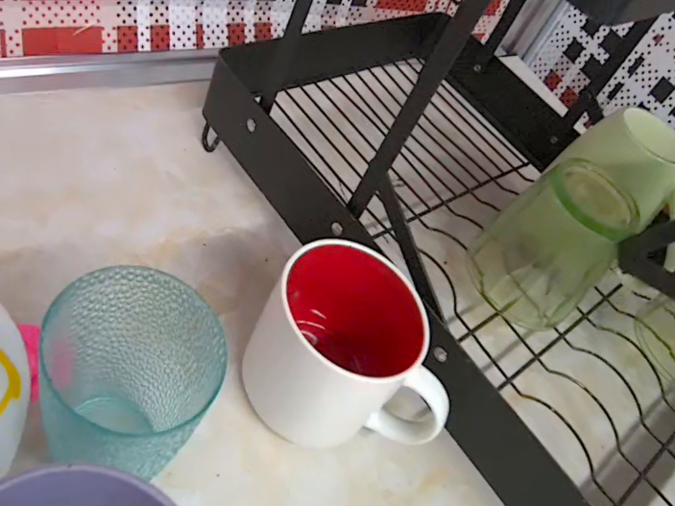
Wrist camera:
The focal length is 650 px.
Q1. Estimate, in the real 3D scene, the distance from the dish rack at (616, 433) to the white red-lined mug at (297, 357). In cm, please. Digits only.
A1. 26.9

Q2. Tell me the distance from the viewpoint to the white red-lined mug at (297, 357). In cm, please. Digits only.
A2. 32.5

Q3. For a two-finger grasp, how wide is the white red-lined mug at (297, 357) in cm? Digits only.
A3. 9.8

